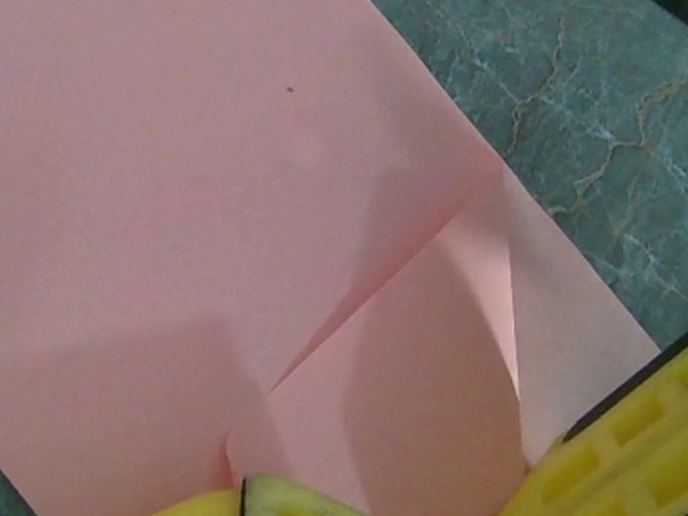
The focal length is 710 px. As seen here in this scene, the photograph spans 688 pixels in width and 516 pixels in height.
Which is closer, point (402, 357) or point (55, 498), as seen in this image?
point (55, 498)

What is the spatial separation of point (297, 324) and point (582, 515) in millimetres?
45

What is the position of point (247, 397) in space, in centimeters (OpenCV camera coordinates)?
(-1.4, 2.0, 10.1)

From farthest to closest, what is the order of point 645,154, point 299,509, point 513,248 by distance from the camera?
point 645,154
point 513,248
point 299,509

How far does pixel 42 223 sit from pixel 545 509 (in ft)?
0.262

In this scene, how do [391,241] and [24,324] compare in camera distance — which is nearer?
[24,324]

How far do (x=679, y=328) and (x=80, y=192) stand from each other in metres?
0.114

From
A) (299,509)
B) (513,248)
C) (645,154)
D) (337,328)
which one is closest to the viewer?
(299,509)

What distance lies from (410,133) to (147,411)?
0.068 m

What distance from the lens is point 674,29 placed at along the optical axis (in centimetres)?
17.7

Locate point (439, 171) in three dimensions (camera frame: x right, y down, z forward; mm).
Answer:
(17, -16, 131)

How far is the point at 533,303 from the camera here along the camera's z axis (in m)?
0.131

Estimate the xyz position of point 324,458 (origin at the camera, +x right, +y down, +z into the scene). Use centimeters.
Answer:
(-0.3, 2.9, 10.4)

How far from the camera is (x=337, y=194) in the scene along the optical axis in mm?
119

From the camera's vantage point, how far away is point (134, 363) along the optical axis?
9.5 centimetres

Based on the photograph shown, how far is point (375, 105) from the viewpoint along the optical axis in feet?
0.422

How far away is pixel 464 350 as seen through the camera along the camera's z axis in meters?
0.121

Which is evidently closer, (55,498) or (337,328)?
(55,498)

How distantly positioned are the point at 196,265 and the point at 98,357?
0.020 metres

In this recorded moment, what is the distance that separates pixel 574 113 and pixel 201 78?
0.079 m

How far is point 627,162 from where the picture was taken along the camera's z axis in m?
0.155

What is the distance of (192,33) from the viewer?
11.6 cm

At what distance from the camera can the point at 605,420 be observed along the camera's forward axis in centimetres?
11.2
